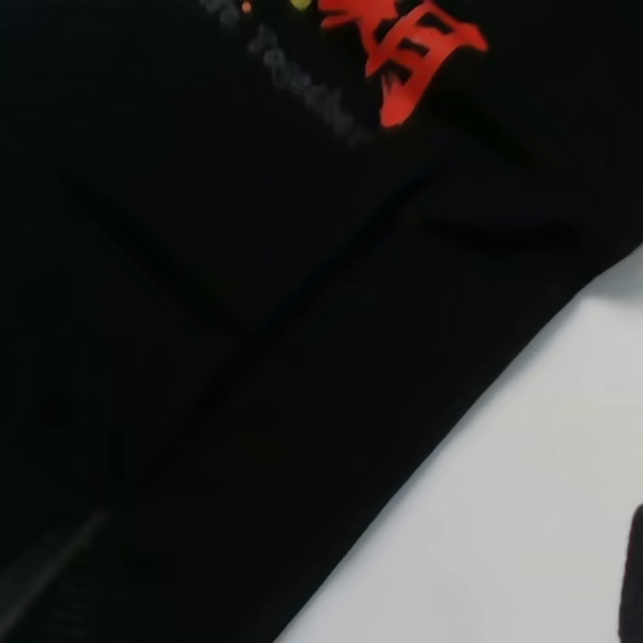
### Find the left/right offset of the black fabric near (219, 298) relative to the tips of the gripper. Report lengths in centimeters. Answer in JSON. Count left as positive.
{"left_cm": 5.4}

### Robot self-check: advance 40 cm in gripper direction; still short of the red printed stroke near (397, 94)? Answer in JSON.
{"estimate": false}

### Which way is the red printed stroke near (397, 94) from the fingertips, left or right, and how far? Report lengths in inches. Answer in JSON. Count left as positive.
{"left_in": -0.8}

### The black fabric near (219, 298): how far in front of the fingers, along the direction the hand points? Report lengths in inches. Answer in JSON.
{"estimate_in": 8.2}

